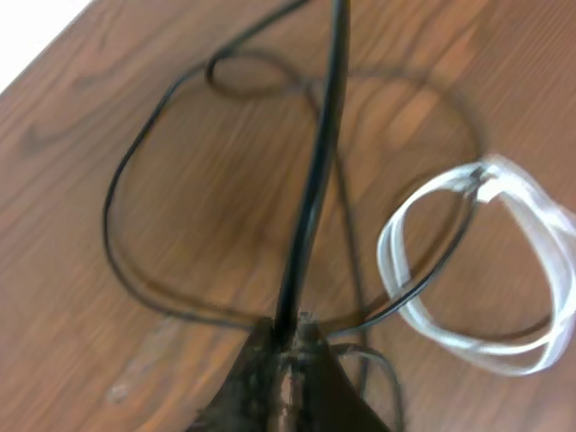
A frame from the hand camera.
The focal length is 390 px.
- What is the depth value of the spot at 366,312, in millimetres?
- 255 mm
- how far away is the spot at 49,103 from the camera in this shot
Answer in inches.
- 14.4 in
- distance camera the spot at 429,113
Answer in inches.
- 11.3 in
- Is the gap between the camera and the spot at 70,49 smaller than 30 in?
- yes
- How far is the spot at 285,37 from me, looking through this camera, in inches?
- 13.2 in
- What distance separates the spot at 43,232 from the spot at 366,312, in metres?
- 0.272 m
